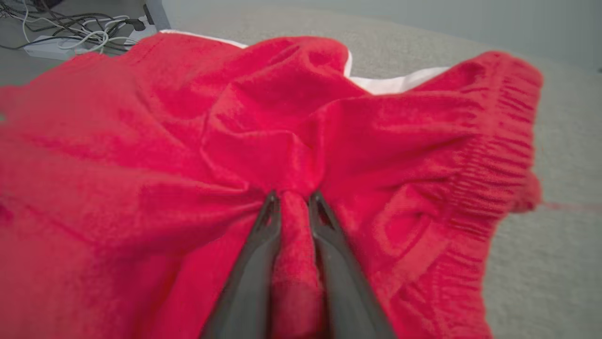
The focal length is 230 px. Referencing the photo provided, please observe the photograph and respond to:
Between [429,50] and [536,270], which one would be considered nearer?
[536,270]

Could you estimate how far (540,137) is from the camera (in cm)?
13.9

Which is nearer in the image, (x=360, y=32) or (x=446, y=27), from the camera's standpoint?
(x=360, y=32)

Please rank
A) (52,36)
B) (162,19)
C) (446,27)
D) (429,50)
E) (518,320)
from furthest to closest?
1. (52,36)
2. (162,19)
3. (446,27)
4. (429,50)
5. (518,320)

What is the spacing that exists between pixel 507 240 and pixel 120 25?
132.3cm

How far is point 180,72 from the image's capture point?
0.540 ft

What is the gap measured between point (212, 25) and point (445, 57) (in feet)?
0.701

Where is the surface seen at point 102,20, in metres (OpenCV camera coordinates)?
(-0.847, -0.678, 0.928)

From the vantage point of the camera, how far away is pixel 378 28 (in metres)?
0.221

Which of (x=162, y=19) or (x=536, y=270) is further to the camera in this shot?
(x=162, y=19)

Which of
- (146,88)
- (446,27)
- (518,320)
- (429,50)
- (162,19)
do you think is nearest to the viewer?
(518,320)

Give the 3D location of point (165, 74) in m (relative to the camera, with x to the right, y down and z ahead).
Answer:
(-0.098, -0.076, 0.165)

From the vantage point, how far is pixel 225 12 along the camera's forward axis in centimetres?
23.3

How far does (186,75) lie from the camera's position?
0.161 metres

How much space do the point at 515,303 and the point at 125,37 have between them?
1.245m

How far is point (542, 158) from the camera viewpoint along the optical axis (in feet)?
0.423

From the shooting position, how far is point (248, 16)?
8.90 inches

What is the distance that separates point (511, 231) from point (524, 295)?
28 mm

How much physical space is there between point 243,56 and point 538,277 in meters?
0.198

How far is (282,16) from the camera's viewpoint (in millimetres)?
229

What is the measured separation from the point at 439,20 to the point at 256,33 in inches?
15.88

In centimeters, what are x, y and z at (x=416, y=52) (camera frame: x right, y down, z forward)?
(10.0, -11.0, 19.6)

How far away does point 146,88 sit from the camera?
15.7 centimetres
